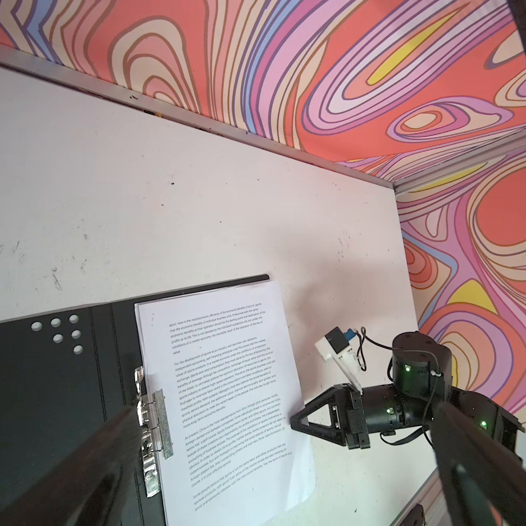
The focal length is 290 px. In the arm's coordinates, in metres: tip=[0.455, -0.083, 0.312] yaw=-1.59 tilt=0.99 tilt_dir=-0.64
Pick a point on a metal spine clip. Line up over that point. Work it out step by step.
Metal spine clip: at (151, 413)
Where the gripper would land: (89, 375)
Gap right in the image ≈ 0.067 m
Gap up in the image ≈ -0.042 m
Image right, in the arm's axes = (cos(yaw), sin(yaw)) = (cos(-1.59), sin(-1.59)) = (-0.019, -1.000)
Image up, in the arm's axes = (-sin(yaw), cos(yaw)) = (1.000, -0.019)
Move = gap right × image right + gap up × image up = 0.067 × (-0.019, -1.000) + (-0.042) × (1.000, -0.019) = (-0.043, -0.066) m
New position = tip + move = (0.455, -0.083) + (-0.043, -0.066) = (0.412, -0.149) m
Length of the move = √((-0.043)² + (-0.066)²) = 0.079 m
Lined up before the move (within 0.02 m)? 0.079 ≥ 0.02, so no
